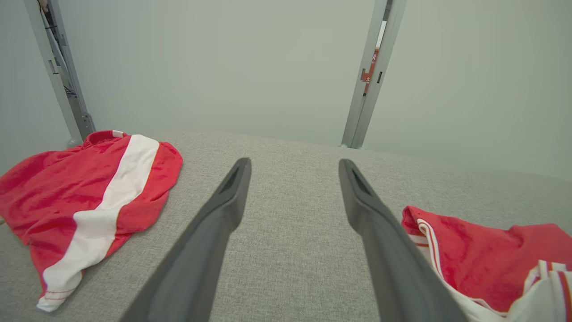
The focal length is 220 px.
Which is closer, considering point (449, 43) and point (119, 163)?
point (119, 163)

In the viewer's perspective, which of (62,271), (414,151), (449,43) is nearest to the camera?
(62,271)

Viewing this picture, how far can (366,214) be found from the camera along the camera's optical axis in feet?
0.252

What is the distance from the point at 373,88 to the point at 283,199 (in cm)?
55.6

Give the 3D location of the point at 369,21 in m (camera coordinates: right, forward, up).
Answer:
(0.236, 0.602, 0.371)

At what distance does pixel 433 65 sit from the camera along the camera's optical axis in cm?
63.6

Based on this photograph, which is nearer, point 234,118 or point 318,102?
point 318,102

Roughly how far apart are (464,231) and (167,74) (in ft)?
2.761

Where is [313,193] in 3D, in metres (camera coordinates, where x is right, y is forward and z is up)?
(0.039, 0.311, -0.058)

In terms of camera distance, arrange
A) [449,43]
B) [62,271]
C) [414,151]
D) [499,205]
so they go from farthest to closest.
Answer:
[414,151] → [449,43] → [499,205] → [62,271]

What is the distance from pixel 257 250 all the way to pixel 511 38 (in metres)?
0.875

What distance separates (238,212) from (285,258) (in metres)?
0.164

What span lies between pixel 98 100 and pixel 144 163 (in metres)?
0.726

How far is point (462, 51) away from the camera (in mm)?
610

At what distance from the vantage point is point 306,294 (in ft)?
0.641

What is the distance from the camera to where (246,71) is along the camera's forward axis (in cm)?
69.6

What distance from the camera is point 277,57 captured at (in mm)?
667

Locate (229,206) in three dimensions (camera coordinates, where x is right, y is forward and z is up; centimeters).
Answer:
(-2.0, 7.7, -1.9)

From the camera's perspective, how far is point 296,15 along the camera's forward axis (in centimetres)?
61.1

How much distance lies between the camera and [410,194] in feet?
1.091

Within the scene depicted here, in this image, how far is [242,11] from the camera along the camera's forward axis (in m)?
0.617

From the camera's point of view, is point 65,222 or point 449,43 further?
point 449,43

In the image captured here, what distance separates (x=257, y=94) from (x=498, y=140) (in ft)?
2.791
